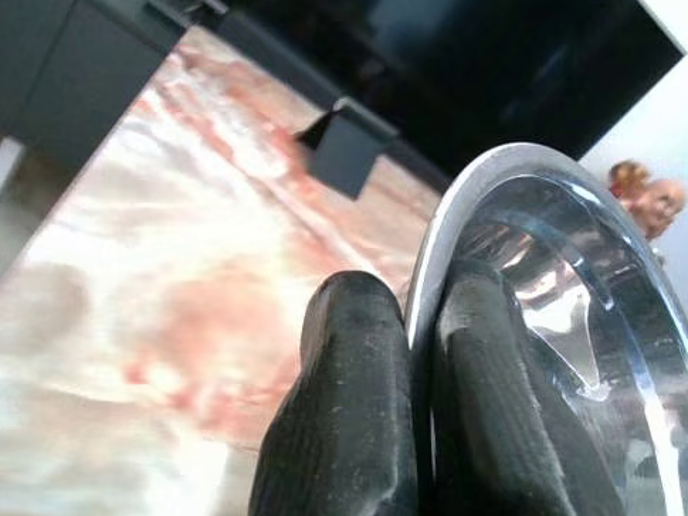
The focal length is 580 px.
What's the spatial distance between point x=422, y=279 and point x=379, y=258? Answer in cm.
approx. 44.1 cm
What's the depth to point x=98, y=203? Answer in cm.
approx. 32.3 cm
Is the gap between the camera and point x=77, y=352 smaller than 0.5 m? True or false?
true
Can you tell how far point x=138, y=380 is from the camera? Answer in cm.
approx. 24.8 cm
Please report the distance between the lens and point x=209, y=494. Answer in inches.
approx. 9.0 in
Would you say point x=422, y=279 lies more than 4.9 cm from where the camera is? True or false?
true
